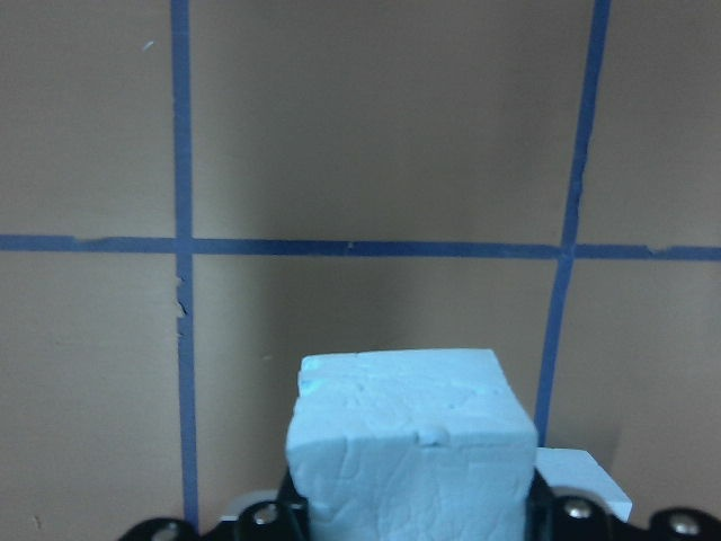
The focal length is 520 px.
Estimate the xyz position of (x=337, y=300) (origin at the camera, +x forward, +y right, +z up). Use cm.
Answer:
(30.8, -1.7, -1.8)

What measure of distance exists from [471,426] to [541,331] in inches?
8.50

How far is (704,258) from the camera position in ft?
1.037

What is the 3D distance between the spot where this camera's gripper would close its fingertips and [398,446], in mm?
43

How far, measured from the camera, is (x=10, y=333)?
0.302 meters

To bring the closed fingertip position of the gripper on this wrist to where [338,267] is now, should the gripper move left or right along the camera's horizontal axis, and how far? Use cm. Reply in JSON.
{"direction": "left", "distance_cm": 2.8}

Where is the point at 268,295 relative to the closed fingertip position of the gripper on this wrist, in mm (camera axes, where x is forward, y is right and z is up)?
(145, -68, 43)

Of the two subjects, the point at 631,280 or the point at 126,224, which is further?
the point at 631,280

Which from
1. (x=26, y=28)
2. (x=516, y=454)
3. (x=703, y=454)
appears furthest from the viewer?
(x=703, y=454)

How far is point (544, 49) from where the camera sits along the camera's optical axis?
28.0 centimetres

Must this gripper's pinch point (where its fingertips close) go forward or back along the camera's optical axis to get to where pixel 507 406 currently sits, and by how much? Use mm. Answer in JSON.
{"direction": "back", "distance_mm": 30}

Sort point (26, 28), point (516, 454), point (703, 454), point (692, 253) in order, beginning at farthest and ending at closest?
point (703, 454), point (692, 253), point (26, 28), point (516, 454)

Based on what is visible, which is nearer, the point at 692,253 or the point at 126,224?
the point at 126,224

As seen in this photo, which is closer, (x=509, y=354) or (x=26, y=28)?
(x=26, y=28)

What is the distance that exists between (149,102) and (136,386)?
0.166m

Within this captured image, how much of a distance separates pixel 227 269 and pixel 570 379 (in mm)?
223

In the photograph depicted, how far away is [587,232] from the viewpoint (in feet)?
1.008

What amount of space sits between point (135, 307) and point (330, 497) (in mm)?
228

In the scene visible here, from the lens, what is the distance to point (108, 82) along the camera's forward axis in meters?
0.271

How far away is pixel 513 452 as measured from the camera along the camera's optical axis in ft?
0.393

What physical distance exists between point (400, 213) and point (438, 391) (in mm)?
171

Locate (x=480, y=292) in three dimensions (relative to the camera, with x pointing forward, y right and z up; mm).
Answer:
(313, 69, -14)

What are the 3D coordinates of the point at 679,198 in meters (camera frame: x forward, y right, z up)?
(0.305, 0.185, 0.041)

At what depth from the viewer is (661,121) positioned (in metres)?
0.293

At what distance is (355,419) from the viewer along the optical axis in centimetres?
12.9

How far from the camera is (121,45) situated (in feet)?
0.875

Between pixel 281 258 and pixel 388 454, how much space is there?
19.3 centimetres
